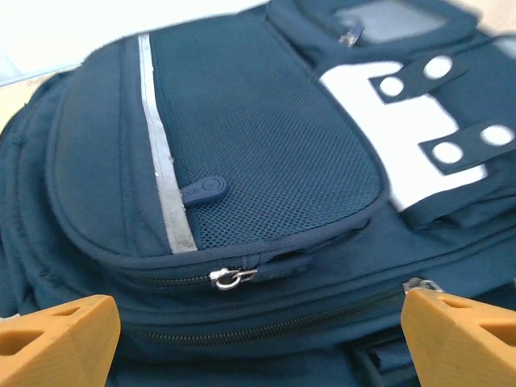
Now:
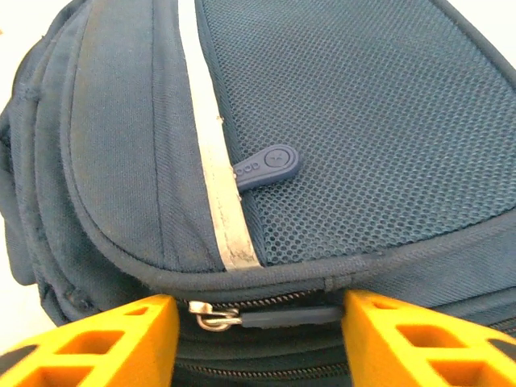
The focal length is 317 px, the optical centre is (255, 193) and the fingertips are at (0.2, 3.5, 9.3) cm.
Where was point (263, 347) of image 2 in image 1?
[202, 315]
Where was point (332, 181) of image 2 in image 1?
[249, 199]
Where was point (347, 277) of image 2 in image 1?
[255, 256]
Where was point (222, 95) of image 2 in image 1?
[173, 144]
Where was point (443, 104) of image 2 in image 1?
[321, 152]
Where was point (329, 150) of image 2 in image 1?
[247, 180]
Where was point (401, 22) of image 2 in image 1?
[297, 100]
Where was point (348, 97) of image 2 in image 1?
[262, 147]
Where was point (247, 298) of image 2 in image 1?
[189, 275]
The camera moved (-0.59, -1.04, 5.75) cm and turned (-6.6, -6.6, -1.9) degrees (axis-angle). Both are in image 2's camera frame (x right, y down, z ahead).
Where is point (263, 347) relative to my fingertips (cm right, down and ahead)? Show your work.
Same point in image 1: (202, 315)
Lens distortion: small
Corrected for the turn = (202, 315) rotated by (6.6, 6.6, 1.9) degrees = (237, 272)
Disparity in y = 272 - 347 = -75 px
Pixels from centre = 272 - 193 = 79 px
Depth = (focal length · move down - pixels from centre · move ahead) / disparity = (317 · (-1.04) - 79 · 5.75) / (-75) = (-329.68 - 454.25) / (-75) = -783.93 / (-75) = 10.5 cm
Right of the camera = (x - centre x) · depth / focal length = (263 - 255) · 10.5 / 317 = 0.3 cm
Down from the camera = (y - centre y) · depth / focal length = (347 - 193) · 10.5 / 317 = 5.1 cm
From the fingertips = (right, down, depth) - fingertips = (0.3, 5.1, 10.5) - (0.2, 3.5, 9.3) = (0.1, 1.6, 1.2) cm
Would the fingertips close on that exact spot? no
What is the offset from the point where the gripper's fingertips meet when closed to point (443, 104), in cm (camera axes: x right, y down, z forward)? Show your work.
Same point in image 1: (321, 152)
Lens distortion: small
Corrected for the turn = (321, 152) rotated by (6.6, 6.6, 1.9) degrees = (364, 115)
Disparity in x = 364 - 443 = -79 px
Pixels from centre = 364 - 255 = 109 px
Depth = (focal length · move right - pixels from centre · move ahead) / disparity = (317 · (-0.59) - 109 · 5.75) / (-79) = (-187.03 - 626.75) / (-79) = -813.78 / (-79) = 10.3 cm
Right of the camera = (x - centre x) · depth / focal length = (443 - 255) · 10.3 / 317 = 6.1 cm
Down from the camera = (y - centre y) · depth / focal length = (104 - 193) · 10.3 / 317 = -2.9 cm
From the fingertips = (right, down, depth) - fingertips = (6.1, -2.9, 10.3) - (0.2, 3.5, 9.3) = (5.9, -6.4, 1.0) cm
Would the fingertips close on that exact spot? no
